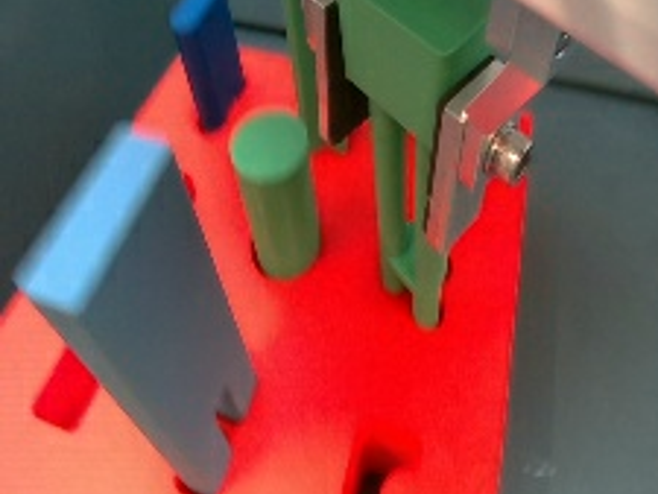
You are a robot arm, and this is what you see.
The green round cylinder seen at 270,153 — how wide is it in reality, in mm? I'd estimate 28 millimeters.
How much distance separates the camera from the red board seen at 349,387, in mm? Around 192 millimeters.
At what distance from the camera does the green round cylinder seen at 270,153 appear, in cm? The green round cylinder seen at 270,153 sits about 18.7 centimeters away.
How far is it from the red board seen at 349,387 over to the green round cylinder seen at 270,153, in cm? Around 8.0 centimeters, point to point.
